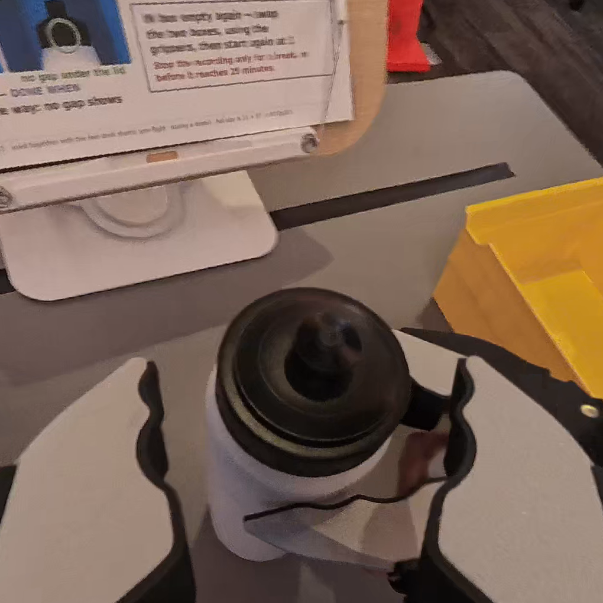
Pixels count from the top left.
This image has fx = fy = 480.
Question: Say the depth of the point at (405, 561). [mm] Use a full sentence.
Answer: From the viewpoint of this photo, the point at (405, 561) is 150 millimeters away.

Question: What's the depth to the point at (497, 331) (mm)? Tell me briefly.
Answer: The depth of the point at (497, 331) is 378 millimeters.

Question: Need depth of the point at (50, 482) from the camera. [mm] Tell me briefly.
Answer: The scene depth at the point at (50, 482) is 79 millimeters.

